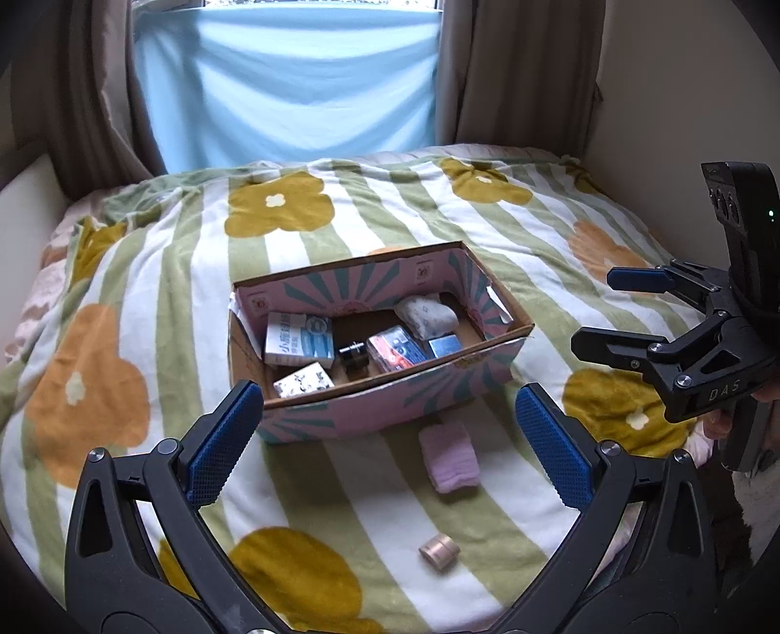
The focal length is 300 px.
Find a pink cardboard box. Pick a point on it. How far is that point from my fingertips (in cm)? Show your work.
Where the fingertips would meet: pixel (390, 376), depth ≈ 13.1 cm
Pink cardboard box: pixel (359, 291), depth ≈ 40.2 cm
Forward = object depth − fingertip depth = 40.2 − 13.1 = 27.1 cm
Right of the fingertips ≈ -4.2 cm
Down from the fingertips ≈ -4.3 cm
Straight-line distance = √(forward² + right² + down²) = √(27.1² + (-4.2)² + (-4.3)²) = 27.8 cm
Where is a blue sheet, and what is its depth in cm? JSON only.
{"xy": [272, 82], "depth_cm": 76.6}
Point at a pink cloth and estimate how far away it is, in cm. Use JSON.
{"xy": [448, 452], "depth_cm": 28.7}
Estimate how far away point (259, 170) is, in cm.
67.3
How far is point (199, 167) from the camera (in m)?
0.856
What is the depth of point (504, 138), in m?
1.033
